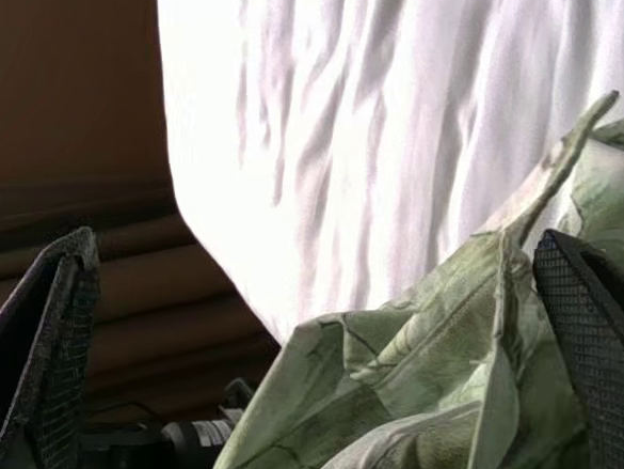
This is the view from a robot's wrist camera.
(1) Okay, the surface at (206,98) versus the surface at (131,125): which one's closer to the camera? Answer in a sentence.
Solution: Between the surface at (206,98) and the surface at (131,125), the one that comes first in depth is the surface at (206,98).
(2) distance from camera to the surface at (434,134) (feet)? Answer in a sentence.
Solution: The surface at (434,134) appears at a camera distance of 1.2 ft.
(3) How far away does the surface at (169,397) sit from the point where this was shot (feet)? Answer in a sentence.
Solution: The distance between the camera and the surface at (169,397) comes out to 4.8 ft.
(4) Straight-line distance, the surface at (163,319) to the surface at (169,397) (feet)? Answer in a sentence.
Solution: The surface at (163,319) and the surface at (169,397) are 0.6 ft apart.
(5) Depth of the surface at (124,206) from the viewer (feet)? Answer in a sentence.
Solution: The surface at (124,206) lies at roughly 4.8 ft from the camera.
